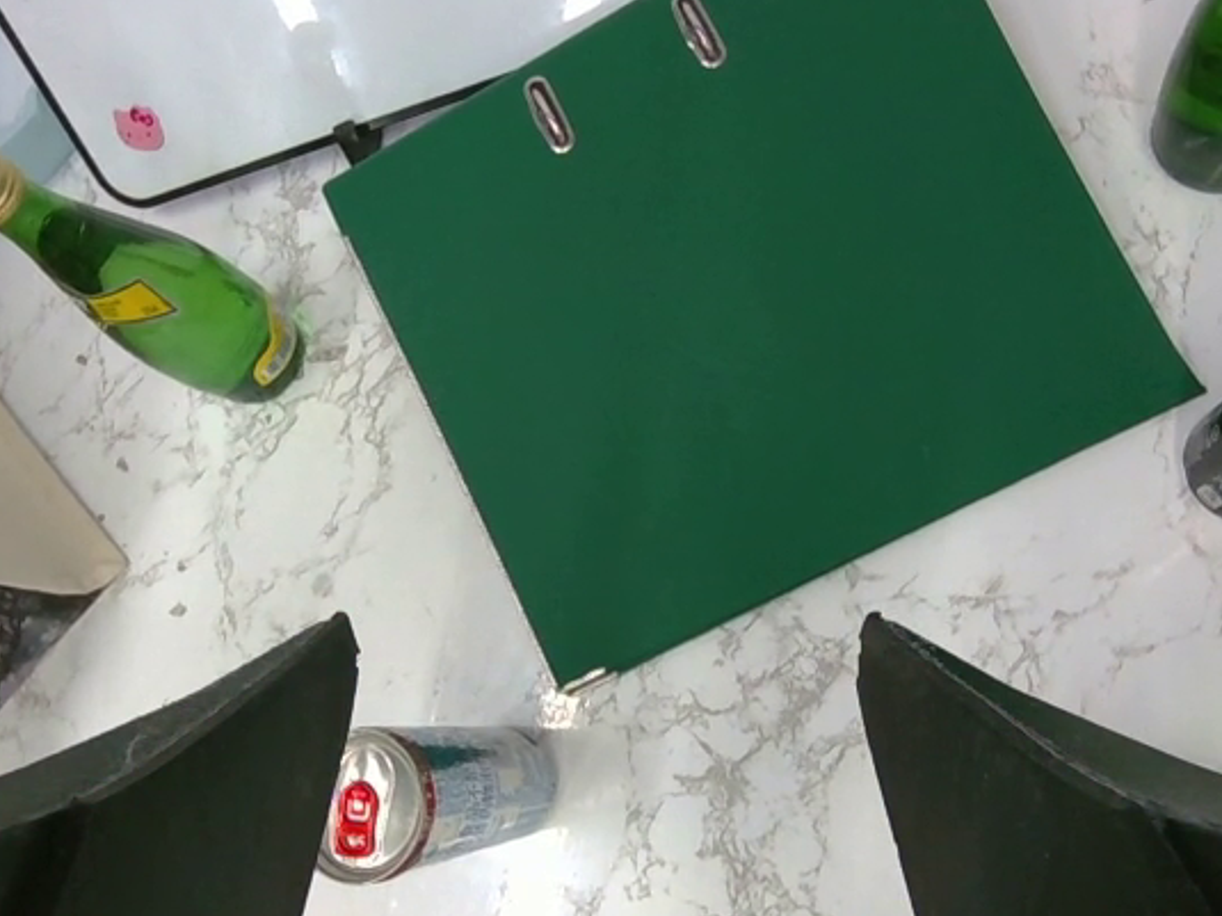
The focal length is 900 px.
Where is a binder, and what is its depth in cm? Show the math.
Location: (752, 282)
Opposite edges: (439, 423), (1051, 130)
Size in pixels = √((1051 - 439)² + (423 - 130)²) = 679 px
Real size ≈ 31.0 cm
Depth = focal length · real size / size in pixels = 900 · 31.0 / 679 = 41.1 cm
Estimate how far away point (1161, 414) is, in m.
0.386
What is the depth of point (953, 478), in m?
0.396
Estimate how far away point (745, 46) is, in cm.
41.1
